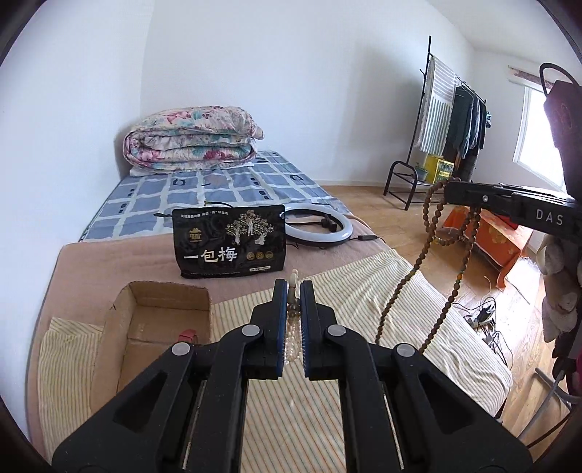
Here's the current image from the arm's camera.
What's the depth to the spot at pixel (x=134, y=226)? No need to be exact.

About 58 centimeters.

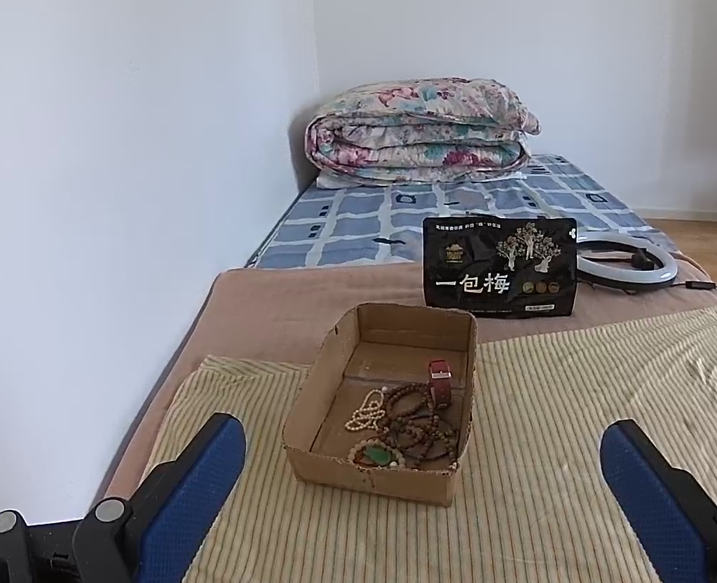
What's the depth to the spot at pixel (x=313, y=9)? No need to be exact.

About 152 centimeters.

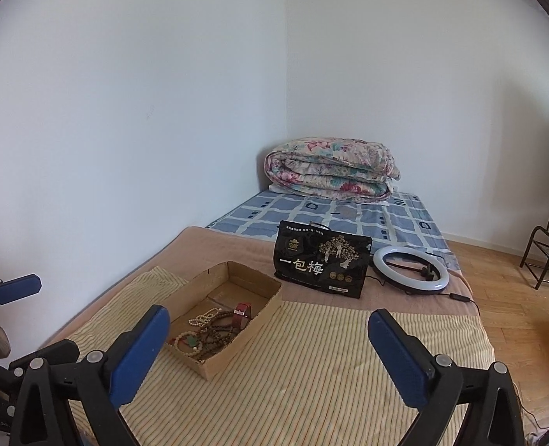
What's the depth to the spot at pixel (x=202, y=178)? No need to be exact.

About 91 centimeters.

